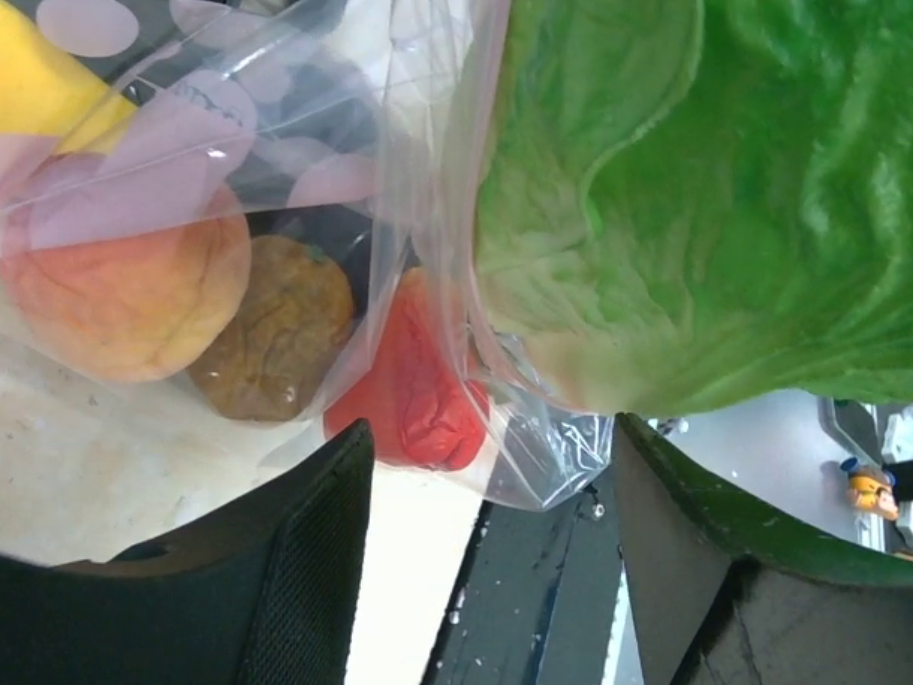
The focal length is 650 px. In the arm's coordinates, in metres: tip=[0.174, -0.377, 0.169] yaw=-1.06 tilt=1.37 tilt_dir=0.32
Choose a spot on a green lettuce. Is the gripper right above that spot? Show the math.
Green lettuce: pixel (801, 189)
Spot straight below the gripper: (497, 429)
Offset right in the picture: about -0.022 m (as if seen from straight overhead; perspective puts the point's pixel right of the landing spot)
Offset up in the picture: about 0.009 m
Picture right, in the arm's axes = (cos(yaw), sin(yaw)) = (cos(-1.06), sin(-1.06)) = (0.489, -0.872)
Picture up, in the arm's axes = (-sin(yaw), cos(yaw)) = (0.872, 0.489)
Move = offset right * picture right + offset up * picture up = -0.022 * (0.489, -0.872) + 0.009 * (0.872, 0.489) = (-0.003, 0.024) m
Target = tip + move = (0.174, -0.377) + (-0.003, 0.024) = (0.171, -0.353) m
Distance to move = sqrt((-0.003)^2 + 0.024^2) = 0.024 m
Lined up (within 0.02 m)? 0.024 >= 0.02, so no
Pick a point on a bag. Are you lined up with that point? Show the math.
Bag: pixel (144, 162)
Spot straight below the gripper: (497, 429)
Offset right in the picture: about -0.076 m
Offset up in the picture: about 0.060 m
Picture right, in the arm's axes = (cos(yaw), sin(yaw)) = (cos(-1.06), sin(-1.06)) = (0.489, -0.872)
Picture up, in the arm's axes = (-sin(yaw), cos(yaw)) = (0.872, 0.489)
Move = offset right * picture right + offset up * picture up = -0.076 * (0.489, -0.872) + 0.060 * (0.872, 0.489) = (0.015, 0.096) m
Target = tip + move = (0.174, -0.377) + (0.015, 0.096) = (0.189, -0.281) m
Distance to move = sqrt(0.015^2 + 0.096^2) = 0.097 m
Lined up (within 0.02 m)? 0.097 >= 0.02, so no
